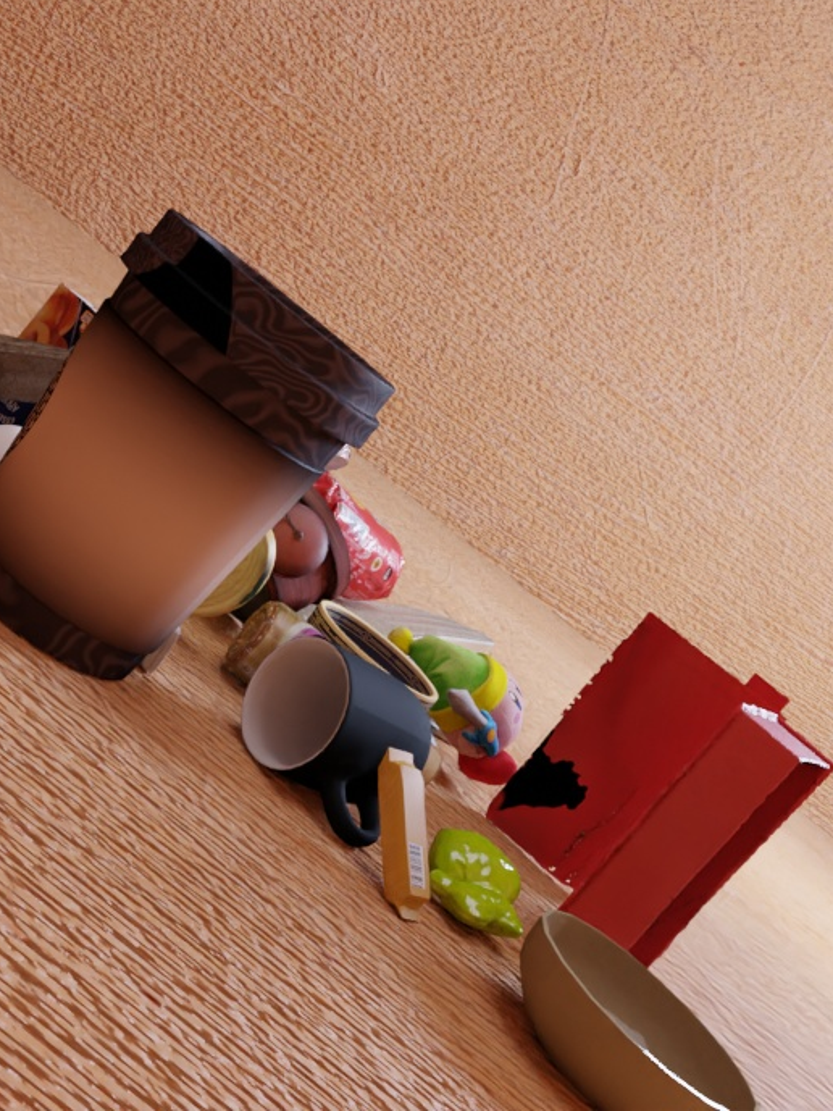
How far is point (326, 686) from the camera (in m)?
0.993
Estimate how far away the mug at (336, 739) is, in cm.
90.7
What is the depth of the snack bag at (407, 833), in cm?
85.9
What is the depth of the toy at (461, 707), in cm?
119.0
